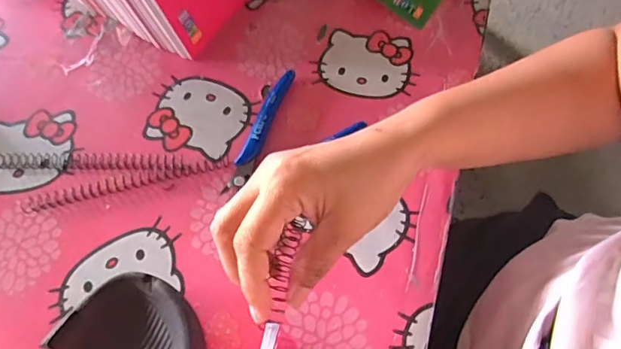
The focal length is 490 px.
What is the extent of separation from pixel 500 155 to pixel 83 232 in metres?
0.305

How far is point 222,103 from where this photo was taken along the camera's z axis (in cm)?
42.0

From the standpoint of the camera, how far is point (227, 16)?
1.479 feet

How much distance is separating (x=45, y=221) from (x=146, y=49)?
172 millimetres

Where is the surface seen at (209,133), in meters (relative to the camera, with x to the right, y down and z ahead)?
(-0.083, -0.034, 0.409)

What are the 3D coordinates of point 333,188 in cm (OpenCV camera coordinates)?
(1.2, 0.7, 25.1)

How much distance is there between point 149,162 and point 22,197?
0.099 meters

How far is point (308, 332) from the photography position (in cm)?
33.8

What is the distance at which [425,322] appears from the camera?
13.32 inches

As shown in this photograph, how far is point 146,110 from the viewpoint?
419 millimetres

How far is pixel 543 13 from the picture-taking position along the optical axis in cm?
156.7

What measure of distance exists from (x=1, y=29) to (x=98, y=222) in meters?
0.234

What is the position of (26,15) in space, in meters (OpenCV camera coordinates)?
(-0.270, -0.152, 0.472)

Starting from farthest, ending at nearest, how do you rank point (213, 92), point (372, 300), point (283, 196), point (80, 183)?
point (213, 92) → point (80, 183) → point (372, 300) → point (283, 196)

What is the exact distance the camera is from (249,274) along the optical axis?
0.806 ft

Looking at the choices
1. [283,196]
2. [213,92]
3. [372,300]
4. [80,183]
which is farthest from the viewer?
[213,92]

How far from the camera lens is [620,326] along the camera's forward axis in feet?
0.865

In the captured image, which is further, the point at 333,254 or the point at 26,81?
the point at 26,81

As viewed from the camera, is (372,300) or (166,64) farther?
(166,64)

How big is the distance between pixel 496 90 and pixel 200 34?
0.258 m

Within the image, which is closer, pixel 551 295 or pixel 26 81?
pixel 551 295

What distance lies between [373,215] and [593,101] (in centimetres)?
18.5

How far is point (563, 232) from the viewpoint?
41.7cm
